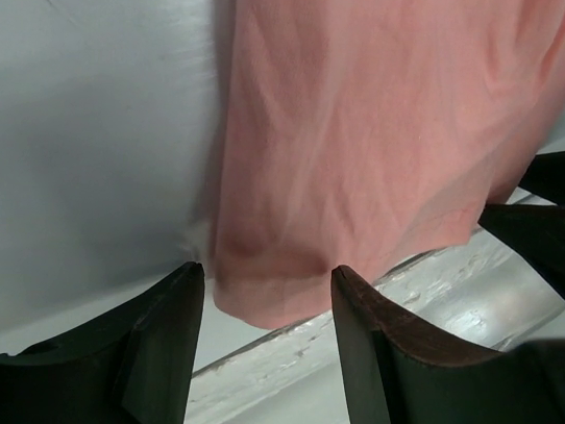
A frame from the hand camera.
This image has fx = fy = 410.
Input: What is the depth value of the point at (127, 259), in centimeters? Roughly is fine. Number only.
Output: 13
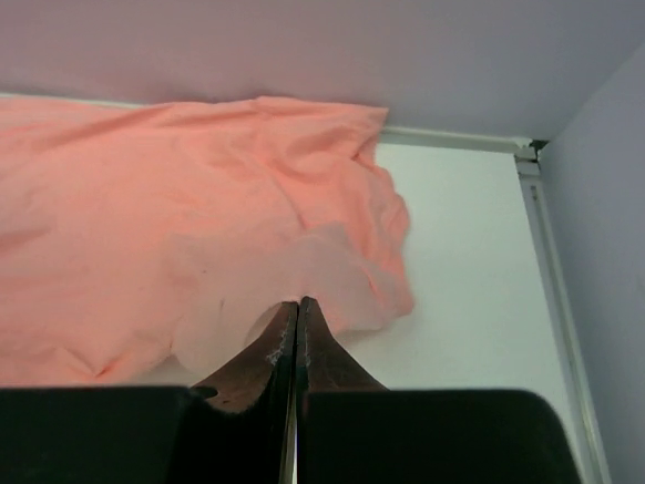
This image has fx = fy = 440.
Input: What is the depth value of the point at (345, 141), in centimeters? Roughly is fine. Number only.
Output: 60
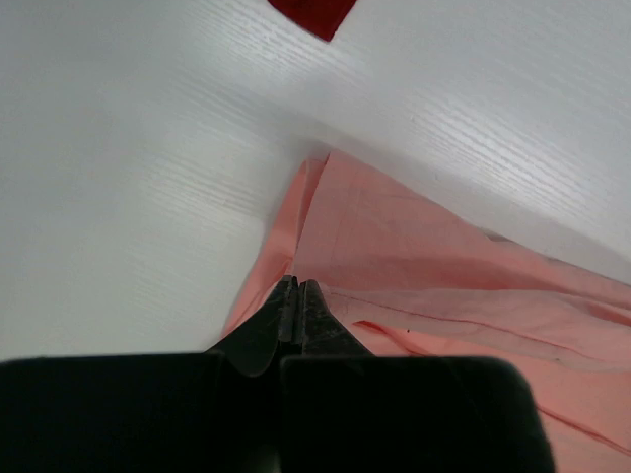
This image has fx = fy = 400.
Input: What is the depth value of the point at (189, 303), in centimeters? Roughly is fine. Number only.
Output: 29
